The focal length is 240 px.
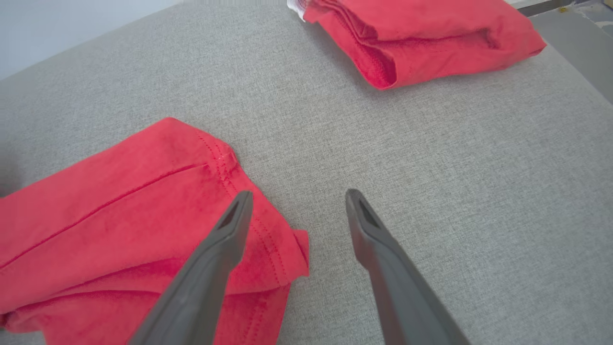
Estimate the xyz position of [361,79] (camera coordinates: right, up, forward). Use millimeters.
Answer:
(43, 90, 189)

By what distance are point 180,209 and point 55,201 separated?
0.092 meters

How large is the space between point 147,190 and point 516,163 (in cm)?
24.8

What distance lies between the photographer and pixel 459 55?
0.165 m

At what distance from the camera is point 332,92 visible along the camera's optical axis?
18.7 centimetres

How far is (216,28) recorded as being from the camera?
24.4 centimetres

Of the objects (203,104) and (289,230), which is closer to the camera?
(289,230)

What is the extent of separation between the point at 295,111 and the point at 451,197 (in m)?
0.127

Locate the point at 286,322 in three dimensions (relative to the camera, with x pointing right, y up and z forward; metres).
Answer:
(-0.013, -0.078, 0.136)

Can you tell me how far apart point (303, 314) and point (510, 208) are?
146mm

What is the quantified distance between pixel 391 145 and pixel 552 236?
114 millimetres

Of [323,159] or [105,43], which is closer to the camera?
[323,159]

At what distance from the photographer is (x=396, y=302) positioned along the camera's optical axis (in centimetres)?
6.2

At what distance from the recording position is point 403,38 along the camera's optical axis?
0.149 meters

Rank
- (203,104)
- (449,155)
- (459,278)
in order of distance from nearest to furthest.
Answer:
(459,278) → (449,155) → (203,104)

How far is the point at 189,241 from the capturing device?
0.141 meters

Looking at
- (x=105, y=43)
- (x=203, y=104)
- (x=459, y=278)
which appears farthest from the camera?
(x=105, y=43)

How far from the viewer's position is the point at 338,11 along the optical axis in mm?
167

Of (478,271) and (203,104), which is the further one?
(203,104)

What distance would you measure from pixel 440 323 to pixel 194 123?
0.204 metres

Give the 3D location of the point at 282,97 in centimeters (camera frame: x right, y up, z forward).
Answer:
(-2.1, 7.6, 19.0)

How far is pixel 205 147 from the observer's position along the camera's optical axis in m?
0.167

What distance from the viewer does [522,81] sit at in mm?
179
